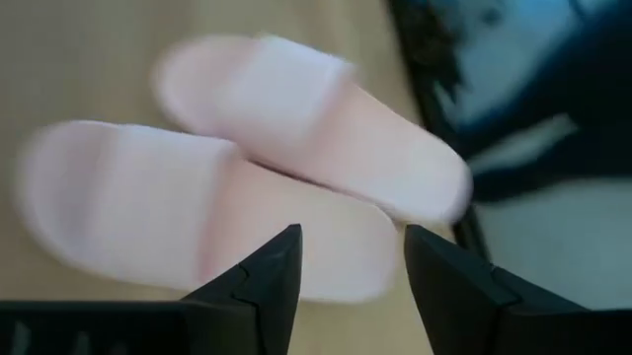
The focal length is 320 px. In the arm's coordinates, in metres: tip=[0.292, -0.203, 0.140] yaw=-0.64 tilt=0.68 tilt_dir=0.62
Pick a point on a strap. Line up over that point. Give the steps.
Strap: pixel (165, 166)
Where the gripper would land: (287, 260)
Offset right in the picture ≈ -0.078 m
Offset up in the picture ≈ 0.045 m
Picture right, in the arm's axes = (cos(yaw), sin(yaw)) = (cos(-0.64), sin(-0.64)) = (0.802, -0.597)
Picture up, in the arm's axes = (-sin(yaw), cos(yaw)) = (0.597, 0.802)
Move = offset right × picture right + offset up × picture up = -0.078 × (0.802, -0.597) + 0.045 × (0.597, 0.802) = (-0.036, 0.083) m
New position = tip + move = (0.292, -0.203) + (-0.036, 0.083) = (0.256, -0.120) m
Length of the move = √((-0.036)² + 0.083²) = 0.090 m
Lined up before the move (within 0.02 m)? 0.090 ≥ 0.02, so no
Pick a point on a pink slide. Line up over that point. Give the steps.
Pink slide: pixel (150, 206)
Where the gripper would land: (287, 260)
Offset right in the picture ≈ -0.085 m
Offset up in the picture ≈ 0.023 m
Picture right, in the arm's axes = (cos(yaw), sin(yaw)) = (cos(-0.64), sin(-0.64)) = (0.802, -0.597)
Picture up, in the arm's axes = (-sin(yaw), cos(yaw)) = (0.597, 0.802)
Move = offset right × picture right + offset up × picture up = -0.085 × (0.802, -0.597) + 0.023 × (0.597, 0.802) = (-0.054, 0.069) m
New position = tip + move = (0.292, -0.203) + (-0.054, 0.069) = (0.238, -0.134) m
Length of the move = √((-0.054)² + 0.069²) = 0.088 m
Lined up before the move (within 0.02 m)? 0.088 ≥ 0.02, so no
